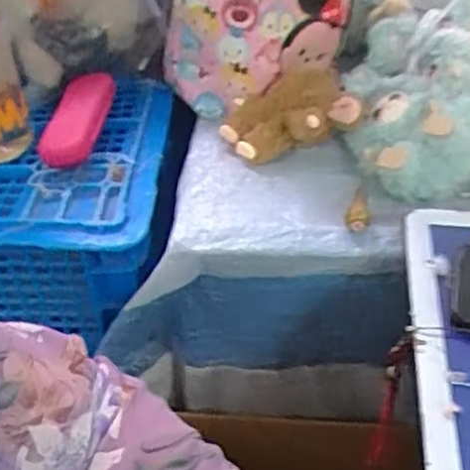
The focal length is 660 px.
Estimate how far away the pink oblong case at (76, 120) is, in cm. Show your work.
Endpoints: (102, 72), (54, 168)
True size ≈ 10.9 cm
Size in the image = √((102 - 54)² + (168 - 72)²) = 107 px
Depth = focal length × true size / size in the image = 660 × 10.9 / 107 = 67.2 cm
